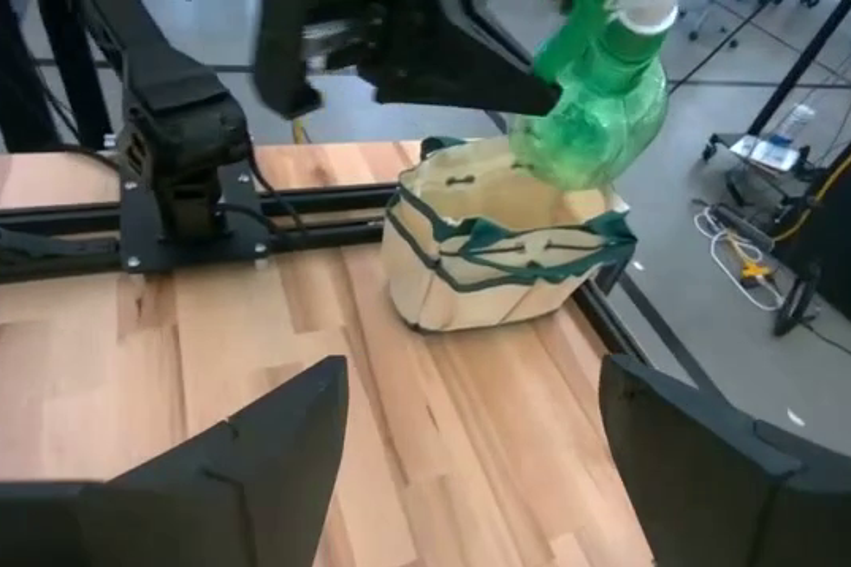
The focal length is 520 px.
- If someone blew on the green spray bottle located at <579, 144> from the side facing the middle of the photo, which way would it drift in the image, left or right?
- right
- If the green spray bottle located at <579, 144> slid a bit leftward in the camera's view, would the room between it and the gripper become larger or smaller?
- smaller
